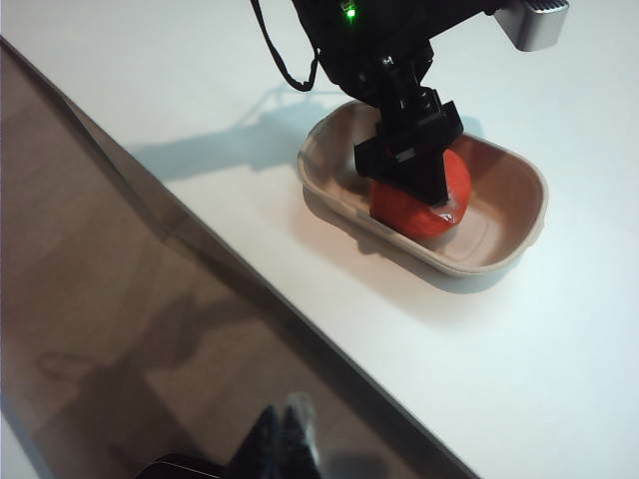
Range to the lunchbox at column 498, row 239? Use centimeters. 36.5 cm
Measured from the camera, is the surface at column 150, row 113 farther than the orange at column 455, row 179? yes
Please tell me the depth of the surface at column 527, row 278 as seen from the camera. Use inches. 13.8 in
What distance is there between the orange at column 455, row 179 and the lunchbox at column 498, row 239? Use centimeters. 6.9 cm
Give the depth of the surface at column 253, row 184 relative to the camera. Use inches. 16.6 in
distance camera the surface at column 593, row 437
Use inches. 11.5 in
